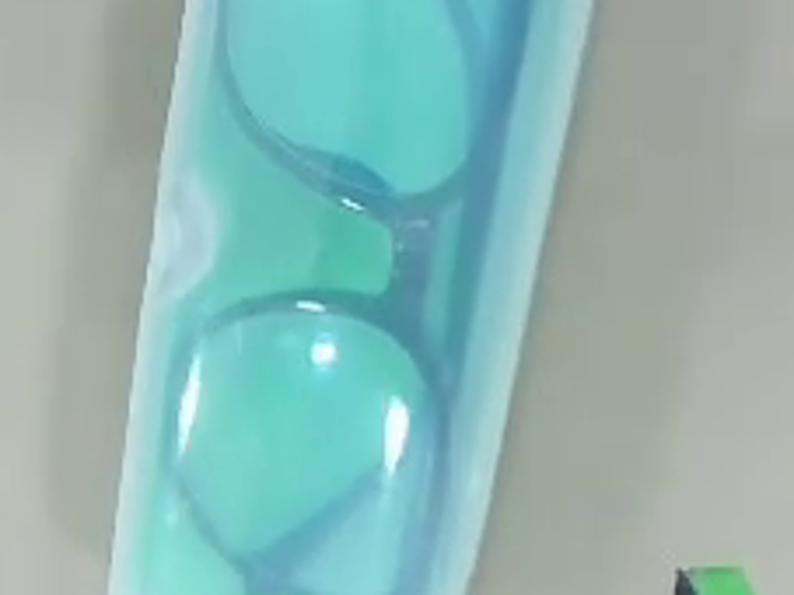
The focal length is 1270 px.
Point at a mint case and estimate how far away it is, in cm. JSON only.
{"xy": [355, 218], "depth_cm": 22.1}
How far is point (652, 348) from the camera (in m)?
0.24
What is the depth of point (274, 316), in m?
0.22
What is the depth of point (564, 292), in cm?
24.1
